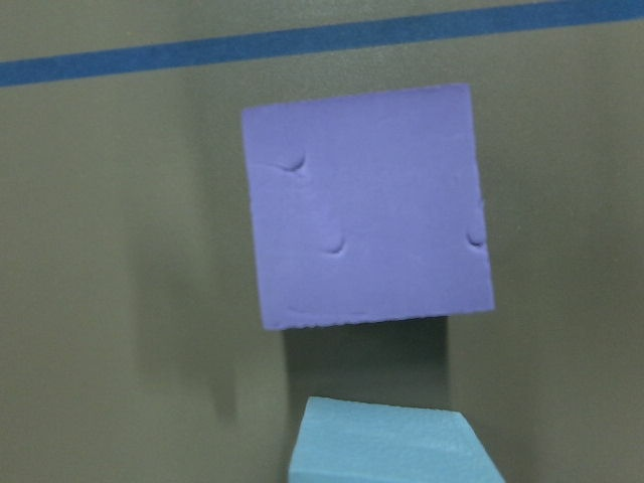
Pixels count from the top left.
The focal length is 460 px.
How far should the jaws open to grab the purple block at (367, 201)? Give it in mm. Close to 60 millimeters.
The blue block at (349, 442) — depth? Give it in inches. Around 5.8 inches.
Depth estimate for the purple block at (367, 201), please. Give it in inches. The depth is 4.8 inches.
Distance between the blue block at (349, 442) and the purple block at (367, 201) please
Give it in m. approx 0.078 meters
